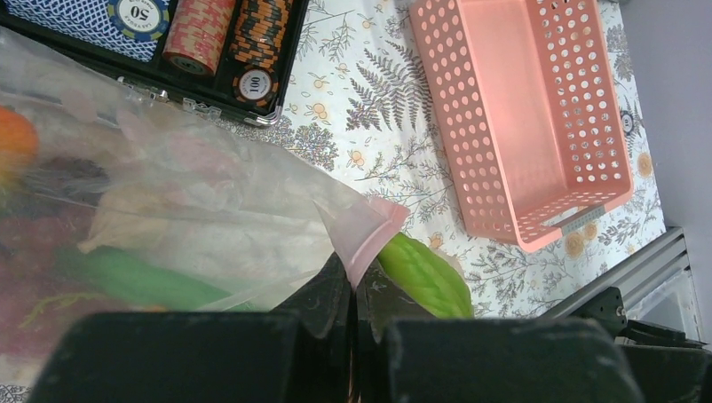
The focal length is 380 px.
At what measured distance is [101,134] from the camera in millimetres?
304

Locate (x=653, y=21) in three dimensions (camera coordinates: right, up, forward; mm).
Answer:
(470, 284, 592)

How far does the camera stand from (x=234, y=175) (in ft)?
1.10

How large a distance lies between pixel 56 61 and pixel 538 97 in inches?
20.27

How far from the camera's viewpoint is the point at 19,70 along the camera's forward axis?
0.890ft

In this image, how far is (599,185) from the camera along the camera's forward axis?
0.48 meters

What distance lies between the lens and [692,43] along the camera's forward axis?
562mm

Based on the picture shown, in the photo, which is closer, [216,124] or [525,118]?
[216,124]

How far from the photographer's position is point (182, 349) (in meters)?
0.03

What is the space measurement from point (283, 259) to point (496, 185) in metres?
0.22

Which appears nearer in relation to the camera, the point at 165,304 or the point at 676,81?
the point at 165,304

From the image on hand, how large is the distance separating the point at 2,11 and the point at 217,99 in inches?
5.47

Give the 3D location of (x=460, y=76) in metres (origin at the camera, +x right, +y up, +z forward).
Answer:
(0.103, 0.124, 0.377)

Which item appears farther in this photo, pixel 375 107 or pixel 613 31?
pixel 613 31

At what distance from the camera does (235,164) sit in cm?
33.8

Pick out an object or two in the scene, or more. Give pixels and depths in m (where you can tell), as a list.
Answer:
- long green vegetable (132,279): 0.301 m
- pink zipper strip (367,230)
- bag (177,208): 0.316 m
- orange mango (3,140): 0.282 m

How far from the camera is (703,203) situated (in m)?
0.61

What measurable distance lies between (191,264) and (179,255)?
0.48 inches
